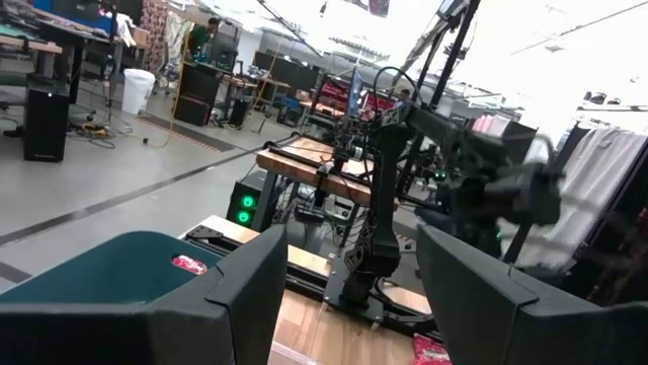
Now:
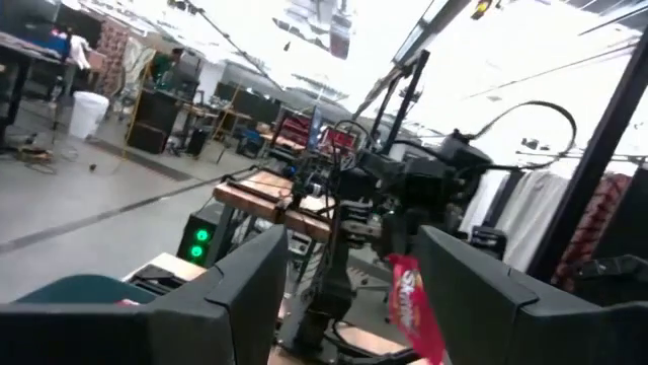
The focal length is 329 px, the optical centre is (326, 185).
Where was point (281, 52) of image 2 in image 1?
[318, 14]
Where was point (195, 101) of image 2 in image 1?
[235, 72]
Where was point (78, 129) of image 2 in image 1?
[130, 105]
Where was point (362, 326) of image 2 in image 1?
[407, 287]
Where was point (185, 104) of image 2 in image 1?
[226, 76]
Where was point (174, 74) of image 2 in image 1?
[213, 46]
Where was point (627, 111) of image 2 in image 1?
out of view
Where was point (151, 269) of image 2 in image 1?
[202, 229]
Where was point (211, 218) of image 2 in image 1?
[255, 185]
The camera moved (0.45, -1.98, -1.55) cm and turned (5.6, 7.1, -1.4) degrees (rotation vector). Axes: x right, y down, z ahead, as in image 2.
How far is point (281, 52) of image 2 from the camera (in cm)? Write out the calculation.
Same point in image 1: (318, 14)
Lens distortion: small
Without the rotation = (318, 14) rotated by (-5.6, -7.1, 1.4) degrees = (282, 51)
Disparity in x = 282 - 281 = 1 px, too small to triangulate
Depth ≈ 528.0 cm
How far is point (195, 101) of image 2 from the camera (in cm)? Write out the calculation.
Same point in image 1: (235, 72)
Lens distortion: small
Without the rotation = (235, 72) rotated by (-5.6, -7.1, 1.4) degrees = (195, 100)
Disparity in y = 100 - 101 = -1 px, too small to triangulate
Depth ≈ 524.4 cm
